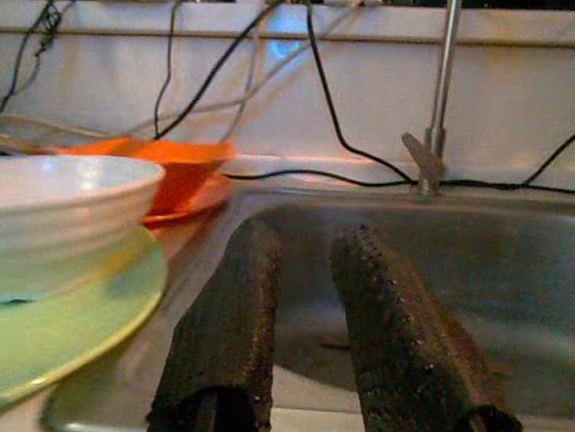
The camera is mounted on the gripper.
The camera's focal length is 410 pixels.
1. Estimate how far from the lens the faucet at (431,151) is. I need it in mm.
The depth is 529 millimeters.
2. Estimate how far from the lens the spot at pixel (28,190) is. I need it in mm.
The depth is 276 millimeters.
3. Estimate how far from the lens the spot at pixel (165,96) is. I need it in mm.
The depth is 564 millimeters.
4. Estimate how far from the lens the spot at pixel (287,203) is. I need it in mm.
The depth is 498 millimeters.
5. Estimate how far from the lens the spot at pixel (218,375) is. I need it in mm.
The depth is 58 millimeters.
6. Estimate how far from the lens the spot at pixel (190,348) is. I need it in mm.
The depth is 64 millimeters.
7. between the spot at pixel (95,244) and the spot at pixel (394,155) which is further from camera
Looks like the spot at pixel (394,155).
